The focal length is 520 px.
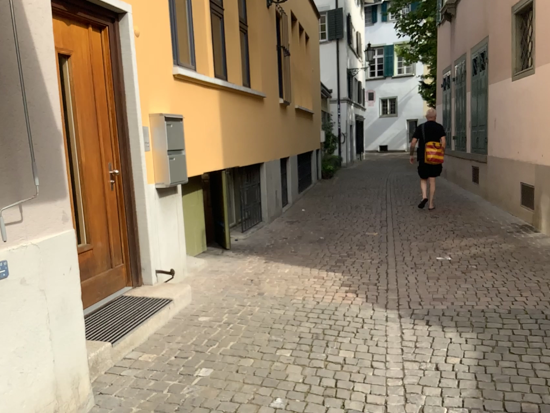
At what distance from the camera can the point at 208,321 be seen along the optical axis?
13.5 feet

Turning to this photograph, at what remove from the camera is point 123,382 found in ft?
10.1

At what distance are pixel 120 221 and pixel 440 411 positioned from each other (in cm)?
290

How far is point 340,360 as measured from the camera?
11.3 ft

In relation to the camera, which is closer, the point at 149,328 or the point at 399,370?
the point at 399,370

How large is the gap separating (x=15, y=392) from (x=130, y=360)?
3.63 ft

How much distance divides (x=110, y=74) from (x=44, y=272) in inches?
91.4

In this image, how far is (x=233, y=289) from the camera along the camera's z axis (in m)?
4.89

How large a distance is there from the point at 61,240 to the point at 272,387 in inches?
57.8

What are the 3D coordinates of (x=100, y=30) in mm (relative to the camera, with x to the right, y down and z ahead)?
(-1379, -1395, 4166)

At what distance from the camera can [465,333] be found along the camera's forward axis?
381cm

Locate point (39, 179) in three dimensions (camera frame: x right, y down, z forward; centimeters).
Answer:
(-112, -13, 249)

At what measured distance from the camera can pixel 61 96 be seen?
3742 millimetres

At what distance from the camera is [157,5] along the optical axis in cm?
493

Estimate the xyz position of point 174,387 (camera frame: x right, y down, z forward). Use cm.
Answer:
(-59, 106, 305)

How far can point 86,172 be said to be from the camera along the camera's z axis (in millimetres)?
4015

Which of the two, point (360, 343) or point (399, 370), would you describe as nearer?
point (399, 370)

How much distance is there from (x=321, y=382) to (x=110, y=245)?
6.97 ft

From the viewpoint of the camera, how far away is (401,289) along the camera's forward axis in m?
4.92

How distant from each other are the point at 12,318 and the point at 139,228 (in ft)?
7.54
